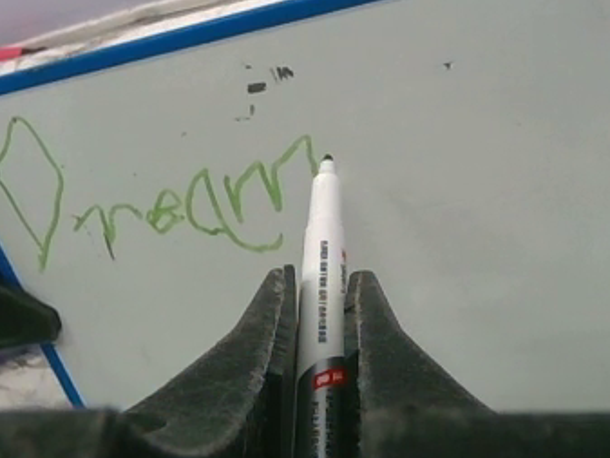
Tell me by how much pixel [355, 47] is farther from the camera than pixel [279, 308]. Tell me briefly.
With pixel [279, 308] set to zero depth, pixel [355, 47] sits at 3.1 inches.
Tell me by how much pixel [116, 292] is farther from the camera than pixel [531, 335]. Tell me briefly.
With pixel [531, 335] set to zero depth, pixel [116, 292] sits at 1.7 inches.
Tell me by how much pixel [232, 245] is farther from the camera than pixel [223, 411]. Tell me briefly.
With pixel [223, 411] set to zero depth, pixel [232, 245] sits at 6.5 inches.
